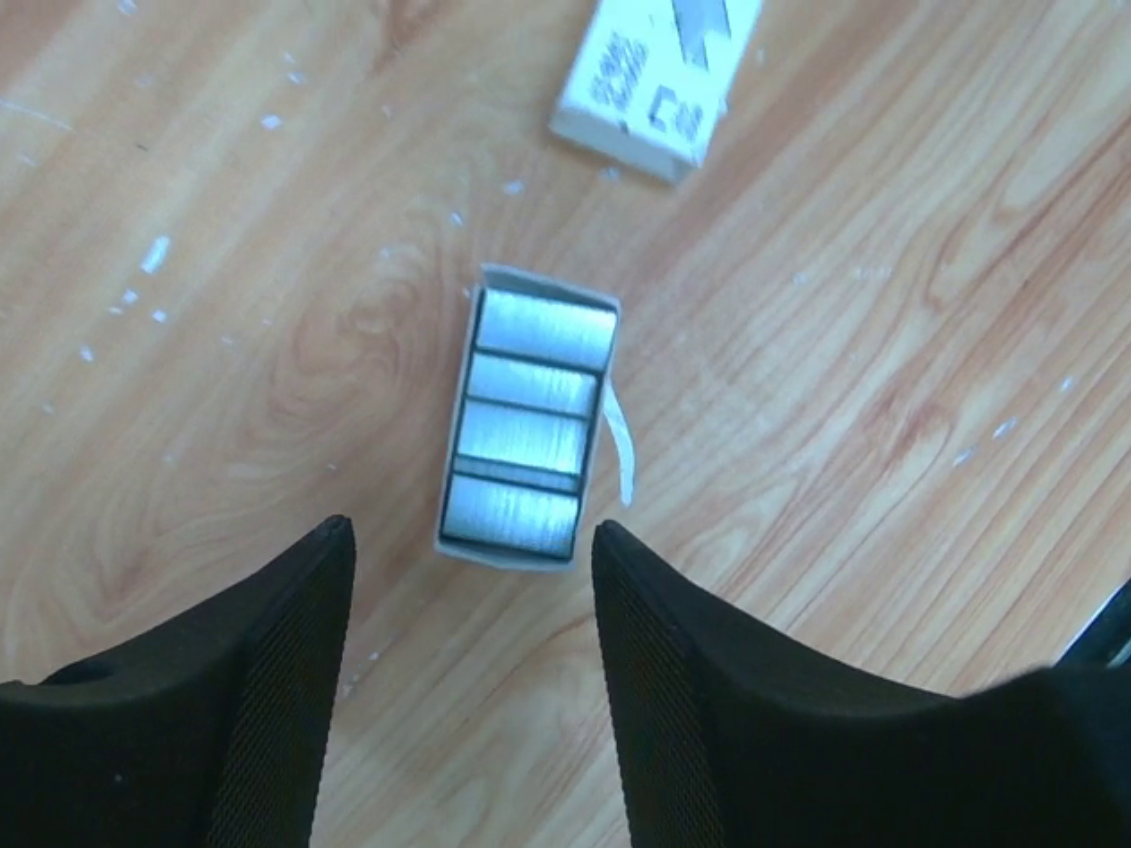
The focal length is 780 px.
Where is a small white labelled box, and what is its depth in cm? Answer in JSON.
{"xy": [664, 45], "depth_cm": 15.1}
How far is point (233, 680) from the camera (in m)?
0.075
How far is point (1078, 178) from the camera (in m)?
0.168
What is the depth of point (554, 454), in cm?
15.9
